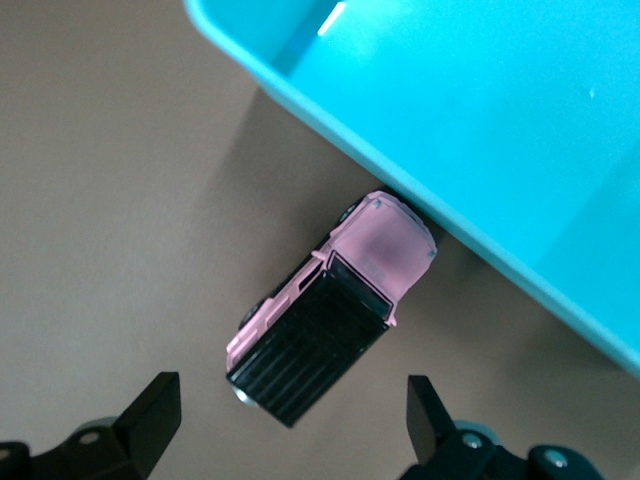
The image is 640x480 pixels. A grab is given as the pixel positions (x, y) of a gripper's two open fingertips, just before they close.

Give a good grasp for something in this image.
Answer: [[265, 251], [391, 345]]

